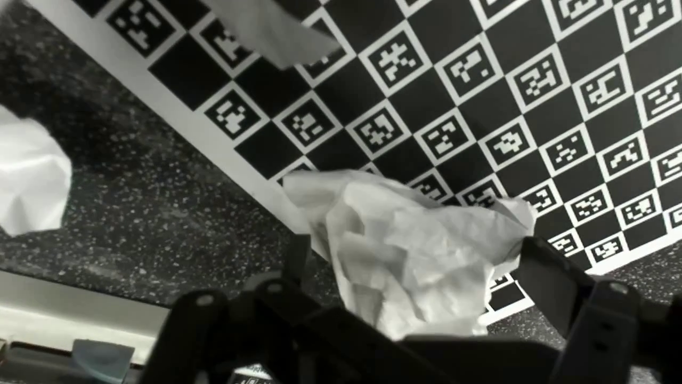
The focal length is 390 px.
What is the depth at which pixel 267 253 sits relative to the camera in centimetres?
21.1

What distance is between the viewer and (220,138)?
0.505 feet

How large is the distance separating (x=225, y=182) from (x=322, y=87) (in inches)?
2.71

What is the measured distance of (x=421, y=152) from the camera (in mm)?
165

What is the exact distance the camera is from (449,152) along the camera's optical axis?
166 millimetres

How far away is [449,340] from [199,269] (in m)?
0.159

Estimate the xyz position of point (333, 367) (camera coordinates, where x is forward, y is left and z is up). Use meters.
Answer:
(0.085, 0.002, -0.037)

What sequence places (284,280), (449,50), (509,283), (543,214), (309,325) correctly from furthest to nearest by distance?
(509,283), (543,214), (449,50), (284,280), (309,325)

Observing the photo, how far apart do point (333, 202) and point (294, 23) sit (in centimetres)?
7.2

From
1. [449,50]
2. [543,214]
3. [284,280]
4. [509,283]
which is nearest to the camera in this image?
[284,280]

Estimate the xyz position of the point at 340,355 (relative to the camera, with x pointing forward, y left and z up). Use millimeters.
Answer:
(82, 0, -34)

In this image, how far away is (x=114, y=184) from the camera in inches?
7.02

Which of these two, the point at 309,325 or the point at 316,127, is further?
the point at 316,127

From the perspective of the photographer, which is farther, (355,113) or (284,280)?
(355,113)

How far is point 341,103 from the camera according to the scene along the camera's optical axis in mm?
149

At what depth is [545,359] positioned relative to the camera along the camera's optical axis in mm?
89

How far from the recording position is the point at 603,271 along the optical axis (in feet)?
0.724

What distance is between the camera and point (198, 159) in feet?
0.569

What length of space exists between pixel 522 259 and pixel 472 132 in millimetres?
55

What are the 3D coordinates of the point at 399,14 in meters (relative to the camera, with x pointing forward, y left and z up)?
(0.131, -0.019, 0.060)

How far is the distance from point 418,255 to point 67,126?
0.152 metres

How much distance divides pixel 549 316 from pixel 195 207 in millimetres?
157
